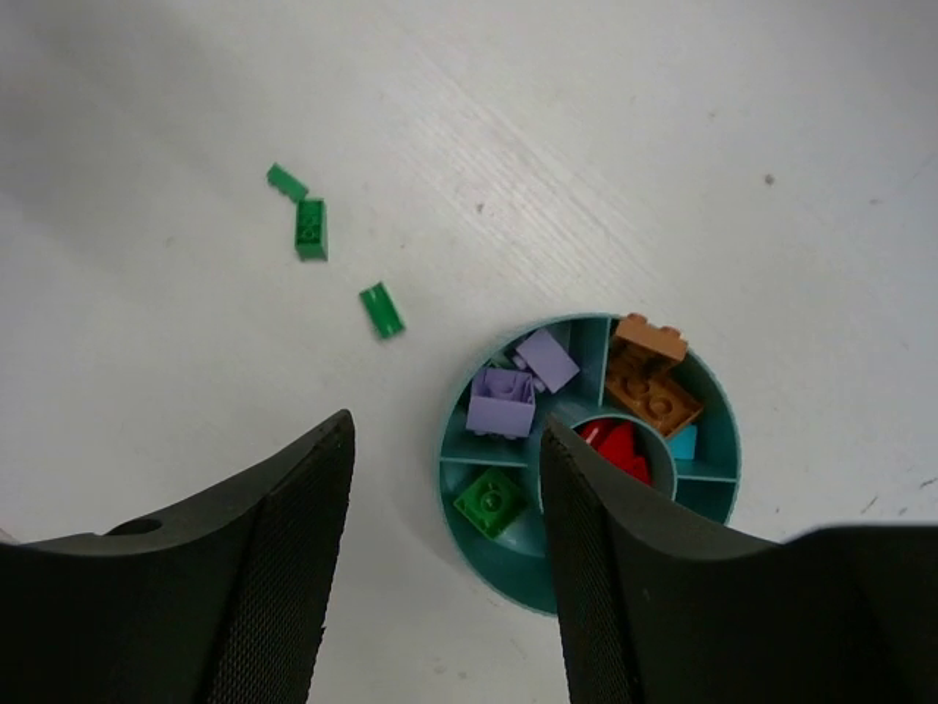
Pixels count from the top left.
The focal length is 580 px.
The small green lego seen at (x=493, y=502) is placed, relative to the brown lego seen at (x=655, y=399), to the left in this shot.
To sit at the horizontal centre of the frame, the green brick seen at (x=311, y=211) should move right.
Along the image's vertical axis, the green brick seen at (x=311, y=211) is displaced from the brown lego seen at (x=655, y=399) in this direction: up.
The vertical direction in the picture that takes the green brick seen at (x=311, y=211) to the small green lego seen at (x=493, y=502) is down.
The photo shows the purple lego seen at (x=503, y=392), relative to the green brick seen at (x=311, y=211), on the right.
